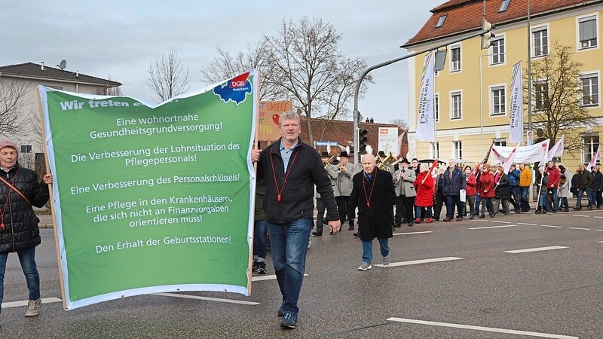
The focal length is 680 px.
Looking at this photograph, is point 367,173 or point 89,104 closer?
point 89,104

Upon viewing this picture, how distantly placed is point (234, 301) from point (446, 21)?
46.8 metres

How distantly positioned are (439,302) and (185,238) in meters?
2.89

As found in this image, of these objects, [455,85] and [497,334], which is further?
[455,85]

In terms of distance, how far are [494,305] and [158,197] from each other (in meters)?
3.79

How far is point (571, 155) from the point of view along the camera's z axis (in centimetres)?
4197

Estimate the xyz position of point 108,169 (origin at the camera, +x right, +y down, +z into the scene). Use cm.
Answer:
(-197, 0, 694)

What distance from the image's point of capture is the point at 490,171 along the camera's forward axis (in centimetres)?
2269

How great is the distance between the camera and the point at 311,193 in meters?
6.69

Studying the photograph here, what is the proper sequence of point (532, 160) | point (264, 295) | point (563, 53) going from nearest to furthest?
point (264, 295) < point (532, 160) < point (563, 53)

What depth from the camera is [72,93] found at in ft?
22.5

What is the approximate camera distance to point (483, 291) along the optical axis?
27.3 feet

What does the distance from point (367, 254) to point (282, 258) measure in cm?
373

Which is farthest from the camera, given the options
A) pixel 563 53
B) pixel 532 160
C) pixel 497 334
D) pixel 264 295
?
pixel 563 53

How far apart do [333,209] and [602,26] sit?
40.1 m

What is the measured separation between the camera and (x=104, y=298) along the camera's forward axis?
22.7 ft

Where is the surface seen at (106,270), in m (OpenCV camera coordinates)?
(-1.98, 1.02, 6.93)

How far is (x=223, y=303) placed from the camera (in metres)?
7.56

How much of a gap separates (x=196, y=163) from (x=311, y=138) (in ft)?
142

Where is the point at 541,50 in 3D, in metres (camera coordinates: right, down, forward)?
(15.64, -7.78, 44.44)

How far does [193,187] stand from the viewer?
279 inches

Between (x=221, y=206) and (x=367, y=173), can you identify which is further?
(x=367, y=173)

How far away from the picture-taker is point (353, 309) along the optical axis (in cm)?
722
